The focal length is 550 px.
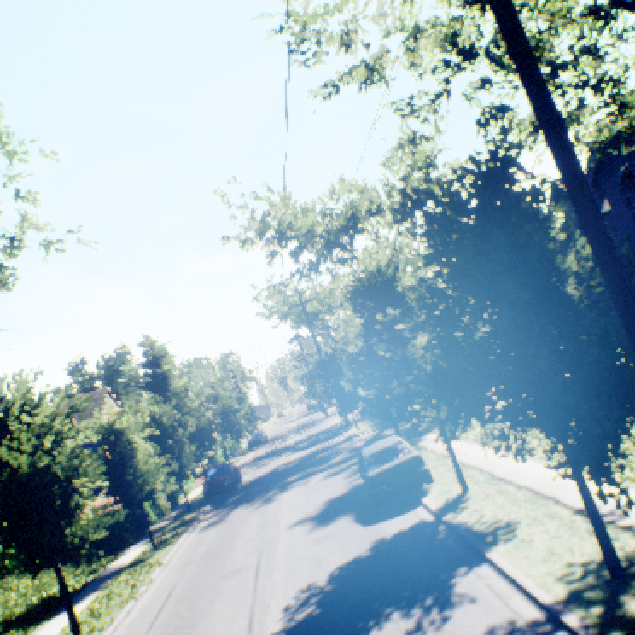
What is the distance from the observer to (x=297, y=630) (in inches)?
386

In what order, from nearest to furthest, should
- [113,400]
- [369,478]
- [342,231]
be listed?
1. [369,478]
2. [342,231]
3. [113,400]

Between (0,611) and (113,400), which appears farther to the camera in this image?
(113,400)

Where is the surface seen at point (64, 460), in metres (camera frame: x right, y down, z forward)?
(-6.49, 3.67, 13.78)

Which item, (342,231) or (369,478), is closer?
(369,478)

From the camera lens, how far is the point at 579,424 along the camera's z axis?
6.82 meters

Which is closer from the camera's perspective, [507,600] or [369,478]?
[507,600]

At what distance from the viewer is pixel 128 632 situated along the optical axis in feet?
43.3

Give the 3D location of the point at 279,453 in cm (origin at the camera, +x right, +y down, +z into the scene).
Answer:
(-328, 1161, 4599)

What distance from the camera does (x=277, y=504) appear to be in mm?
22963

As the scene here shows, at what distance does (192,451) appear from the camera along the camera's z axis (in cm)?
2959

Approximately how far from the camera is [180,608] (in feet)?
44.6

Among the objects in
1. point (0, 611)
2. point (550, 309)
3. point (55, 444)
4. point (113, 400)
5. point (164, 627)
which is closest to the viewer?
point (550, 309)

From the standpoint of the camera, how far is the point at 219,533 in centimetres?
2132

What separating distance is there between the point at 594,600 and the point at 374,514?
910cm

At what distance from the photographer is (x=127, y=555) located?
76.0ft

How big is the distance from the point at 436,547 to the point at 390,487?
14.0 feet

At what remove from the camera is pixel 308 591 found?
1159 centimetres

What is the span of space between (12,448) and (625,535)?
14.3 meters

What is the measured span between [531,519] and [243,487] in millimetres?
24211

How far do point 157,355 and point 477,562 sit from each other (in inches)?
1836

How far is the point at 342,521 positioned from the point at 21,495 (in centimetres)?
886

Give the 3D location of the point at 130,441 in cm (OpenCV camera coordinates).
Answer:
(-763, 508, 2201)
